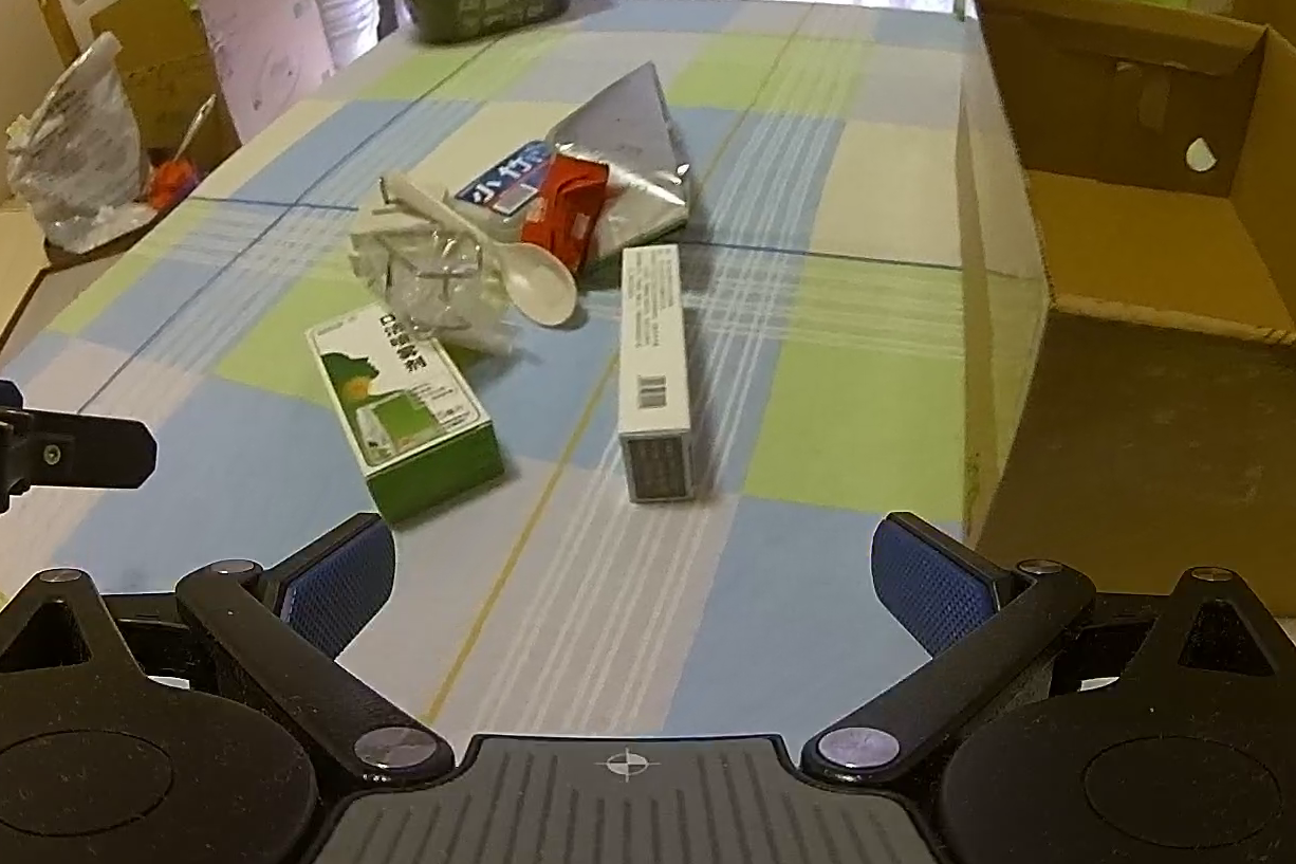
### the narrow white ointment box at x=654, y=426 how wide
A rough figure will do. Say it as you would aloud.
Twenty-six millimetres

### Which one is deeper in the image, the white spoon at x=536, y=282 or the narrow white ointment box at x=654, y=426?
The white spoon

